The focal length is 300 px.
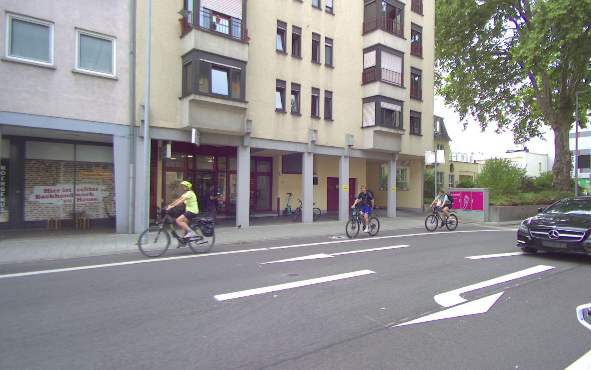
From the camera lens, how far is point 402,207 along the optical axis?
72.0 feet

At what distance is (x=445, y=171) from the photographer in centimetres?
3838

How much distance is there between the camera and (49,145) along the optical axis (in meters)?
12.0

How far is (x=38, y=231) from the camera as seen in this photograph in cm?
1008

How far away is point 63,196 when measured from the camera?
483 inches

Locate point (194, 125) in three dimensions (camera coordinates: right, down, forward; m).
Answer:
(-3.94, -2.27, 11.58)

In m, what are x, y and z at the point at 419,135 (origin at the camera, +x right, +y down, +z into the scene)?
(7.81, -3.17, 19.40)

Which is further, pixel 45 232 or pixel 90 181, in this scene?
pixel 90 181

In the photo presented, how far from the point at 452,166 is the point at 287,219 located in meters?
33.0

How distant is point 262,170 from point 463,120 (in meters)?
18.1

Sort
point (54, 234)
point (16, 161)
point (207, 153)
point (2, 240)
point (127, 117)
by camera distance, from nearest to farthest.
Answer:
point (2, 240) → point (54, 234) → point (127, 117) → point (16, 161) → point (207, 153)

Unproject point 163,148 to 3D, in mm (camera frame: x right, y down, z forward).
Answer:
(-5365, -1477, 12100)

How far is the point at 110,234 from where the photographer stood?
991 centimetres

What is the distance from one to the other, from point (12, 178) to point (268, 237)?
10.1m

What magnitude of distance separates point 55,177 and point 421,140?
19.3m

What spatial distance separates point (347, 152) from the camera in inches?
631

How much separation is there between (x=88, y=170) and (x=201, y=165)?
15.8 ft

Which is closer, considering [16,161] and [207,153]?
[16,161]

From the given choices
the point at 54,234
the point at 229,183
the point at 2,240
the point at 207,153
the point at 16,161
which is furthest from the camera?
the point at 229,183

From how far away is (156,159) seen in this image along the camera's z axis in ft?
46.0

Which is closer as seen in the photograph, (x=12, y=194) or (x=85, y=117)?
(x=85, y=117)

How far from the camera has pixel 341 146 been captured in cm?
1602

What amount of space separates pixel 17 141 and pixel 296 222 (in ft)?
37.0
